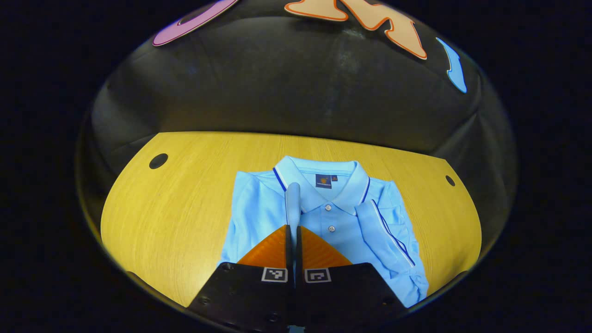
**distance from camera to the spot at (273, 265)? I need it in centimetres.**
7.5 centimetres.

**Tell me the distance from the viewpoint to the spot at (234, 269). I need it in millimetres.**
It's about 60 millimetres away.

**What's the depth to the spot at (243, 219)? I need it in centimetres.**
Estimated at 16.4 centimetres.

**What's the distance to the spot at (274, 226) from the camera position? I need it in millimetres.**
Close to 164 millimetres.

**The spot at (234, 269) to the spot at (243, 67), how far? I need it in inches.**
About 12.2 inches apart.

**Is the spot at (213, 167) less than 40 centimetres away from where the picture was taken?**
Yes.

